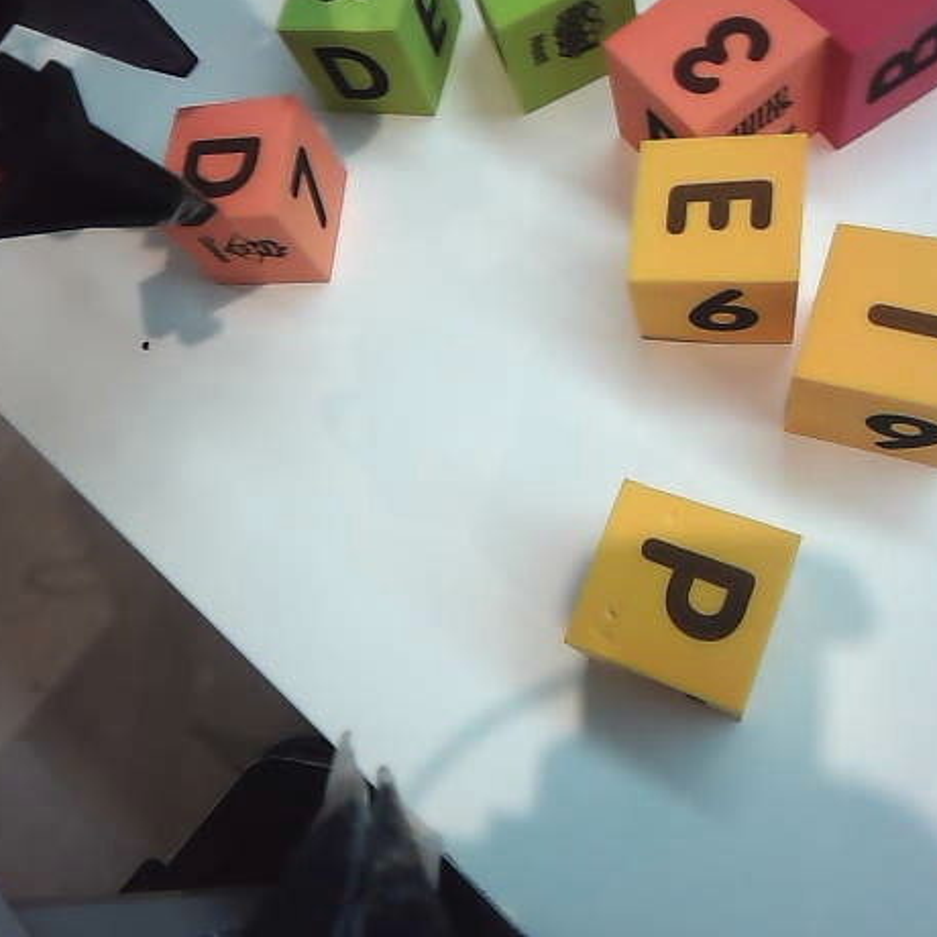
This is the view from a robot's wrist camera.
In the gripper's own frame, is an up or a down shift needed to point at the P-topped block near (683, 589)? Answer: down
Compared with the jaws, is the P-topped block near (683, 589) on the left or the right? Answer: right
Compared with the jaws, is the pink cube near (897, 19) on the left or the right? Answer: right
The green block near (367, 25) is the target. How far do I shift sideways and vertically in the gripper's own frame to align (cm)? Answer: left 3.0 centimetres, then up 3.4 centimetres
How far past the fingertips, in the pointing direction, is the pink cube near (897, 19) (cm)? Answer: about 25.5 centimetres
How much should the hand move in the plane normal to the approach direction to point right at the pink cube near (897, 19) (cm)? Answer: right 14.1 centimetres, then up 4.4 centimetres
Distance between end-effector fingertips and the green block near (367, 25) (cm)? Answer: about 31.7 centimetres
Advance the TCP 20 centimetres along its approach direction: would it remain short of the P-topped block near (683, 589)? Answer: nope
